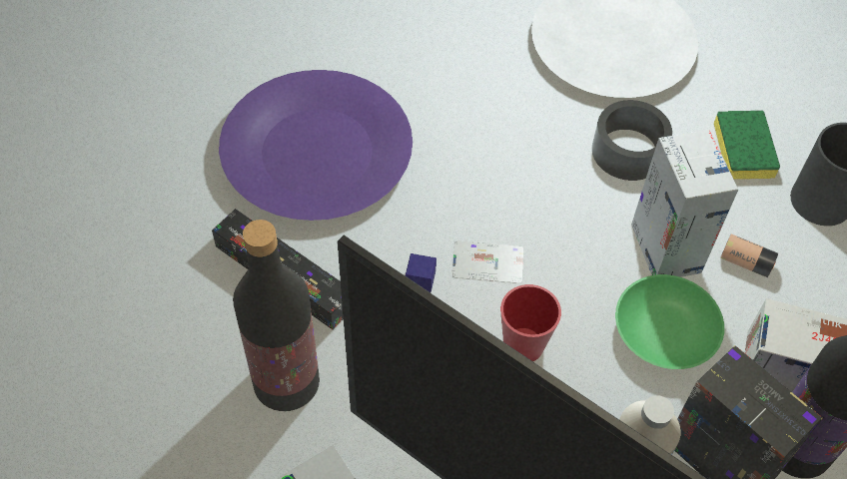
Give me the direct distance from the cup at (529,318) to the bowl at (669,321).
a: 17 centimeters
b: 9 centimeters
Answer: a: 17 centimeters
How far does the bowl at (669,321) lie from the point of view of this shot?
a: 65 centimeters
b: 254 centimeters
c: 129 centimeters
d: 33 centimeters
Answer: c: 129 centimeters
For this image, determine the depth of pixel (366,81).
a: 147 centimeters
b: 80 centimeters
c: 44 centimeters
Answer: a: 147 centimeters
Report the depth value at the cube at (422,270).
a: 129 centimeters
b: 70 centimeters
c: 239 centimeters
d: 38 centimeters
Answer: a: 129 centimeters
